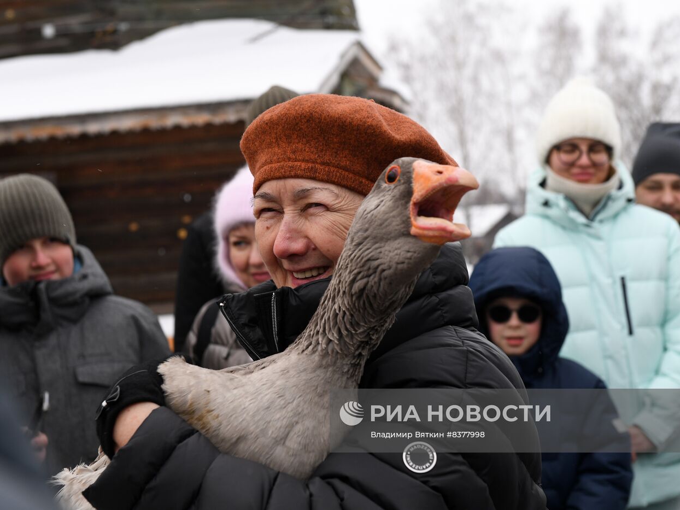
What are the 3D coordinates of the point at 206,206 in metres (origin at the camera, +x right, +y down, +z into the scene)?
(-1.90, -0.69, 9.98)

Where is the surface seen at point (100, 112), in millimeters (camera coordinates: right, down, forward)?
(-2893, -1719, 8442)

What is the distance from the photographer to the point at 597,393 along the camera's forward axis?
3.32 m

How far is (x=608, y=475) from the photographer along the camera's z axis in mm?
3129

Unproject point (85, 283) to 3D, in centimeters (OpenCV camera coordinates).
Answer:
(-122, 14, 334)

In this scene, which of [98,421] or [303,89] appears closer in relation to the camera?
[98,421]

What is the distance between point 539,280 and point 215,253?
5.70 ft

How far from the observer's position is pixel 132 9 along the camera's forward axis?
1151 cm

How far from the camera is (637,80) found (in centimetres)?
2819

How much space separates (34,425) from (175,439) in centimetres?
199

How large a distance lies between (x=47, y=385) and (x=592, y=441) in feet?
8.10

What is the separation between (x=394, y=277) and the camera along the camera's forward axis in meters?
1.51

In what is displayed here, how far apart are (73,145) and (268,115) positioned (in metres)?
8.98

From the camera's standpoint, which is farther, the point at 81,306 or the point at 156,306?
the point at 156,306

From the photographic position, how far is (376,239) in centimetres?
153

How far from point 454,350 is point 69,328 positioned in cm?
226

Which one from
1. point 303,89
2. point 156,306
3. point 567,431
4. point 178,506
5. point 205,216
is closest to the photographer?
point 178,506

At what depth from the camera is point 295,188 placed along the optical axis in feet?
5.81

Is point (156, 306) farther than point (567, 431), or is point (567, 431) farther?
point (156, 306)

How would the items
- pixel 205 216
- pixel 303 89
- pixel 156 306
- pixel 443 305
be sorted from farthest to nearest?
pixel 156 306, pixel 303 89, pixel 205 216, pixel 443 305

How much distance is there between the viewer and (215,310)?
341 cm

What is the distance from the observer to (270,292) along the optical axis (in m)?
1.73

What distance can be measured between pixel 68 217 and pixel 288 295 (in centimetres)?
216
